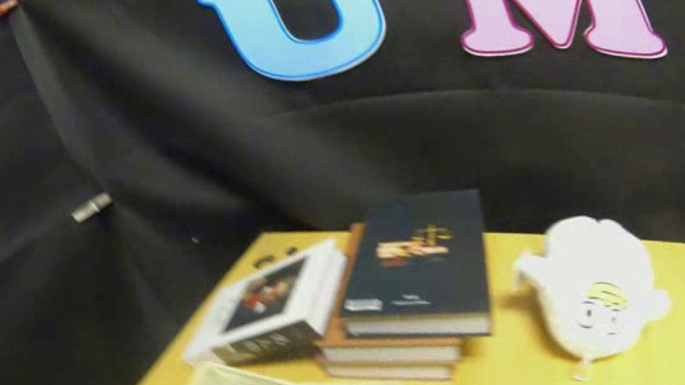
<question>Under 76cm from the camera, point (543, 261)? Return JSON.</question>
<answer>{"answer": true}</answer>
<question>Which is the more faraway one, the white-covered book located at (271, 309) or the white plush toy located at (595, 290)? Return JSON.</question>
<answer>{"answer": "white-covered book"}</answer>
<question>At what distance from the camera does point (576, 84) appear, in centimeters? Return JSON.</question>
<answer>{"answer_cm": 60.8}</answer>
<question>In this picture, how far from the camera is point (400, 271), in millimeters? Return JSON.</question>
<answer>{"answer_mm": 470}</answer>
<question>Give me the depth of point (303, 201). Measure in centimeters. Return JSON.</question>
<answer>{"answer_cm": 88.0}</answer>
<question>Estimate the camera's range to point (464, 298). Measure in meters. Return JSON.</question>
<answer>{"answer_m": 0.397}</answer>
